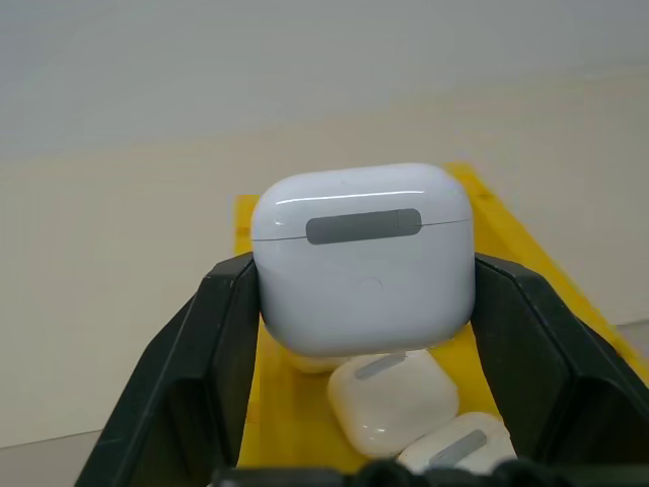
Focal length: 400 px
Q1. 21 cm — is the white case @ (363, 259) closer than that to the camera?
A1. yes

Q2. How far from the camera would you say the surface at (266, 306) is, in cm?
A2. Maybe 9.1 cm.

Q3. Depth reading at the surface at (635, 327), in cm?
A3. Looks like 20.3 cm.

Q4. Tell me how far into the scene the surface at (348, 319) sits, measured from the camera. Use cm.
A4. Roughly 8.8 cm.

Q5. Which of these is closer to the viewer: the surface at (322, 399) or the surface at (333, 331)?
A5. The surface at (333, 331) is nearer the lens.

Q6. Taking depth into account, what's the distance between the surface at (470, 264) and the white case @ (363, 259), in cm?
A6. About 2.4 cm, straight-line.

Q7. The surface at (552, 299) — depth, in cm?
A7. 6.9 cm from the camera.

